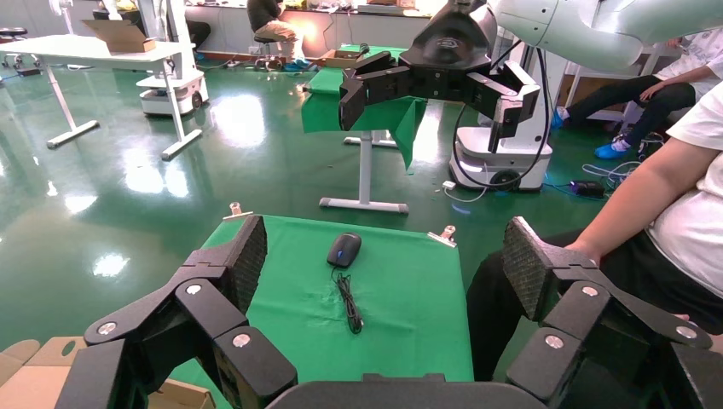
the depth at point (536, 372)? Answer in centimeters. 7.6 cm or so.
